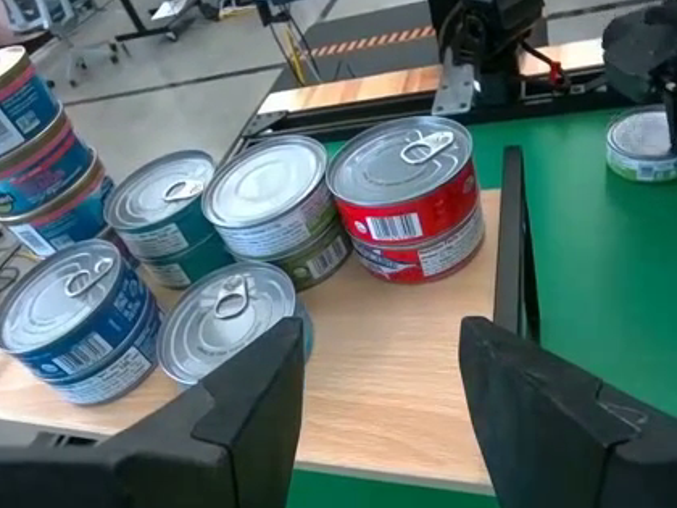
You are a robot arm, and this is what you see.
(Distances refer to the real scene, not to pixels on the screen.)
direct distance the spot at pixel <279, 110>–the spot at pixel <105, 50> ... 165.0 inches
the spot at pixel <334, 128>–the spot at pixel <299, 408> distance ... 27.3 inches
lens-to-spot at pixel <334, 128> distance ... 29.8 inches
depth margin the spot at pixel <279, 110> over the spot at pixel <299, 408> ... 28.5 inches
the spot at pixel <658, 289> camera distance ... 16.7 inches
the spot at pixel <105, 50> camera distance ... 168.7 inches
